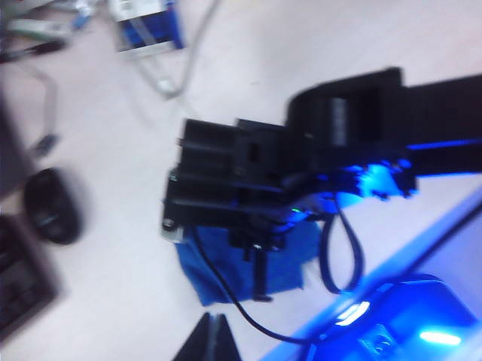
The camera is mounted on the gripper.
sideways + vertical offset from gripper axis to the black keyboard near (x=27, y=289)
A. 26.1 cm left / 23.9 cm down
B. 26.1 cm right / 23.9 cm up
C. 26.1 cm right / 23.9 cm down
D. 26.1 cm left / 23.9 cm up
A
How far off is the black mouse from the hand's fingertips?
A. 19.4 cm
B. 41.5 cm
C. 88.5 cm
B
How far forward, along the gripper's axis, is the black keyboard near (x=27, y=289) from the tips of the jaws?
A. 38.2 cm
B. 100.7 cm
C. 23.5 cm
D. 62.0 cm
C
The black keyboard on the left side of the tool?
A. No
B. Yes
B
